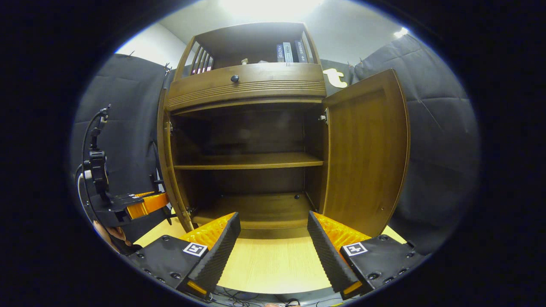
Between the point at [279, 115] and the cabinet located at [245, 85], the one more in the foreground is the cabinet located at [245, 85].
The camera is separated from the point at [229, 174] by 812 millimeters.
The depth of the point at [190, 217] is 463 millimeters.
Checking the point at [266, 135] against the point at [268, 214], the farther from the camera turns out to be the point at [266, 135].
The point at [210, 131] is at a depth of 757 millimeters.
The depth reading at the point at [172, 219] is 552 millimeters.
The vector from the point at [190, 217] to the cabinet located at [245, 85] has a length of 630 millimeters.
